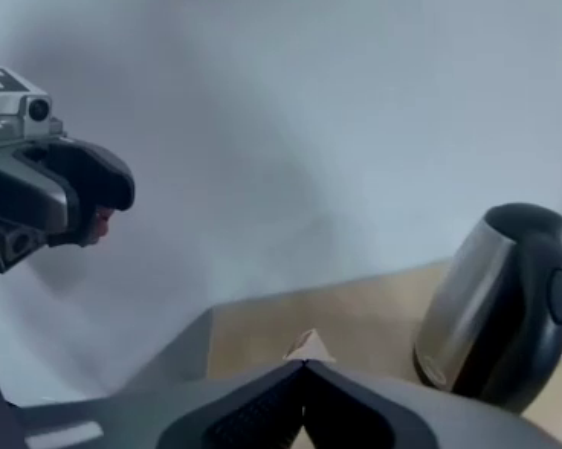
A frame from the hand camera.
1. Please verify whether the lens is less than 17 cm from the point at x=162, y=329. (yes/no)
no
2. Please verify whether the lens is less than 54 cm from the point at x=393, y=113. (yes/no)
yes
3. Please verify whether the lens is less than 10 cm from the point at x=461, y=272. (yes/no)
no
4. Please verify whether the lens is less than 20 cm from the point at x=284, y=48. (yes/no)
no
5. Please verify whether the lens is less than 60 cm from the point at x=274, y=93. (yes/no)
yes
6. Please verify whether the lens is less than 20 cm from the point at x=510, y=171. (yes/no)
no
